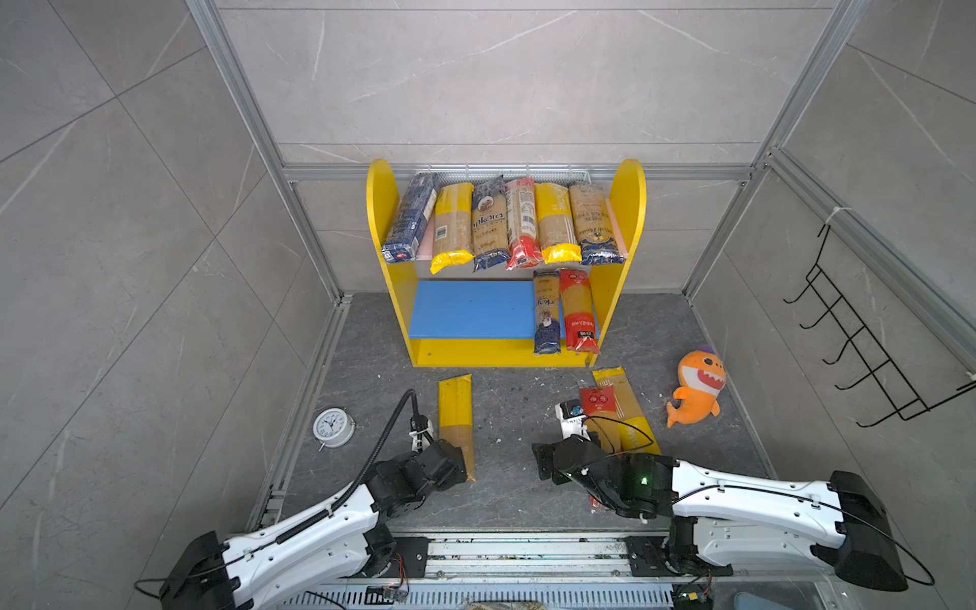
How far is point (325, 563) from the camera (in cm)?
56.9
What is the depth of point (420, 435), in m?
0.72
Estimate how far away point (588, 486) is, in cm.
56.6
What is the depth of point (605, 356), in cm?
107.3
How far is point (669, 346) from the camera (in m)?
1.10
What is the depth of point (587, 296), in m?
1.00
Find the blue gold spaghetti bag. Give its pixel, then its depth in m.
(548, 341), 0.881 m
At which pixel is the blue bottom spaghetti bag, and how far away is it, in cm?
(598, 238), 71.1 cm
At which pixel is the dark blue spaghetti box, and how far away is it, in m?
(413, 208), 0.754 m
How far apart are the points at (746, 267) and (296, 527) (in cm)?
117.8
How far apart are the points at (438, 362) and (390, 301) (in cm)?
26.4
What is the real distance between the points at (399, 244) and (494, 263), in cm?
18.0
